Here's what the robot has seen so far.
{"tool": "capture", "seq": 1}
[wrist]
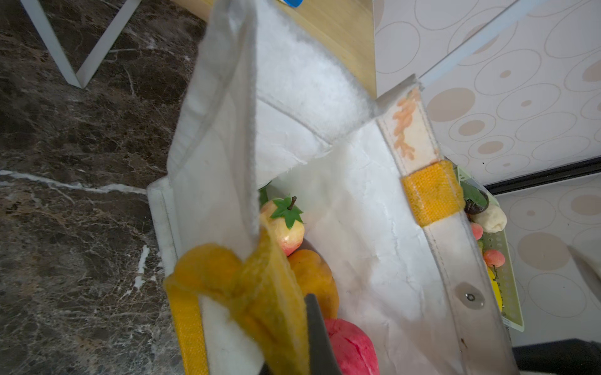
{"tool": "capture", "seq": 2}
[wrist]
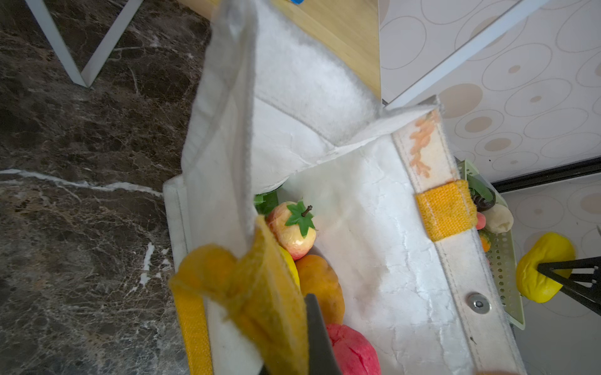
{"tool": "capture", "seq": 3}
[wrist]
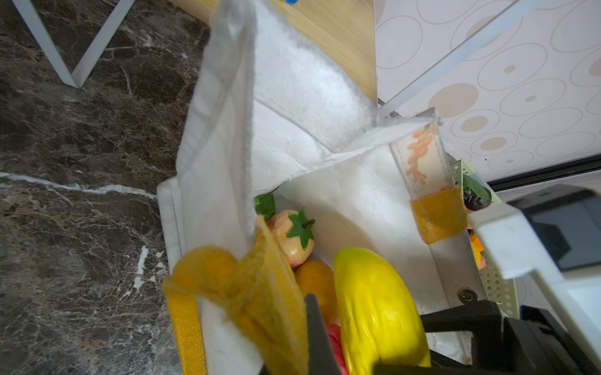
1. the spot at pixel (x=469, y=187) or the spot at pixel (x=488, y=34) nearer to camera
The spot at pixel (x=488, y=34).
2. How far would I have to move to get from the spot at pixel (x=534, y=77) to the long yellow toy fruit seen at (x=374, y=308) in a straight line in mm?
Approximately 638 mm.
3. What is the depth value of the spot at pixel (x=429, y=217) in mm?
Approximately 167 mm.
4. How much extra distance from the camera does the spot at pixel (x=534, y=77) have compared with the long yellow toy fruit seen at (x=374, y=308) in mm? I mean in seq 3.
Approximately 324 mm.
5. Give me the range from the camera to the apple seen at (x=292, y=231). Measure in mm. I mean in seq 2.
Approximately 218 mm.
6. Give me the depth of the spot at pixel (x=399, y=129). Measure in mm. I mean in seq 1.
Approximately 142 mm.
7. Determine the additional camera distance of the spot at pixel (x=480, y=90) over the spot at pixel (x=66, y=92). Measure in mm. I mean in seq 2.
Approximately 274 mm.
